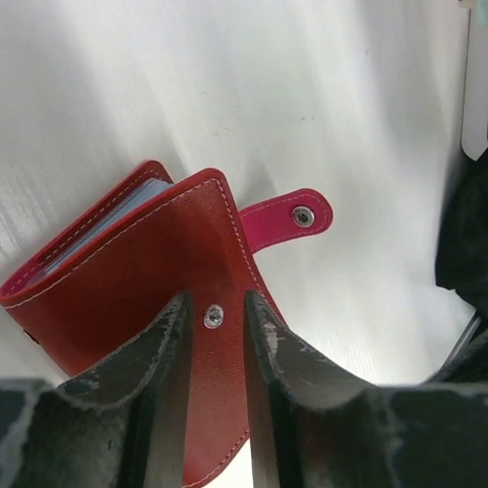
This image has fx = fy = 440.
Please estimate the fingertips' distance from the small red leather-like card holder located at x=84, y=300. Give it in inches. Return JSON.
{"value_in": 1.8}
